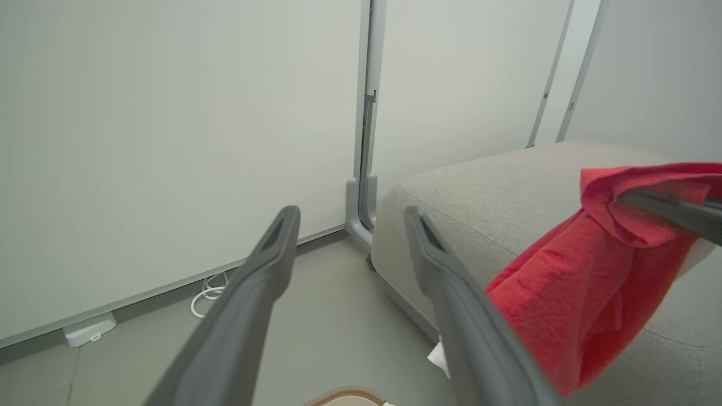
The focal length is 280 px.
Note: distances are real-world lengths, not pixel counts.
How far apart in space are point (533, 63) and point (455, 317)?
1.485m

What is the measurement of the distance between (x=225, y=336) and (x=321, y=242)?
36.05 inches

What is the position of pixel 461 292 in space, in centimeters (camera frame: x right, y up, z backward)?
(2.4, -2.4, -6.5)

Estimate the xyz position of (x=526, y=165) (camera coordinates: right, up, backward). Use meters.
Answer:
(0.397, 0.068, -0.655)

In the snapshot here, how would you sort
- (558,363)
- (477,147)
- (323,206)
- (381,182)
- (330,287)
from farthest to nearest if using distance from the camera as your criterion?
(477,147), (381,182), (323,206), (330,287), (558,363)

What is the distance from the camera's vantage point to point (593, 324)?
207 millimetres

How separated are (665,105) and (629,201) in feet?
4.481

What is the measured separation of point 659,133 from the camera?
1.051m

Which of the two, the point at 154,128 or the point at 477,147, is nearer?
the point at 154,128

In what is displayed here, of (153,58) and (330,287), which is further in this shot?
(330,287)

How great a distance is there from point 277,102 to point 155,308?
603 millimetres

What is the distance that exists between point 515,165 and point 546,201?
194 mm

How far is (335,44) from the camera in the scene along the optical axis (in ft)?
2.204

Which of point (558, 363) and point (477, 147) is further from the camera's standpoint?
point (477, 147)

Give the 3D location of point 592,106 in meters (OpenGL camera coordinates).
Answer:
(1.057, 0.396, -1.222)

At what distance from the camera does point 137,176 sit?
1.756 feet

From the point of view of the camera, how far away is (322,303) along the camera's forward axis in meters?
0.723

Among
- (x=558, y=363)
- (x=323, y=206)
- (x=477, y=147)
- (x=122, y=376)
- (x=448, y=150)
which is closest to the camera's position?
(x=558, y=363)

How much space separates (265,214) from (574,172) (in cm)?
75.7

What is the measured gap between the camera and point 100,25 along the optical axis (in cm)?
42.1

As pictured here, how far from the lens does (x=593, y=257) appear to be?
0.610ft

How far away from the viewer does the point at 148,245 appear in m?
0.593

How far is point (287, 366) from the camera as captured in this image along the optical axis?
22.40 inches
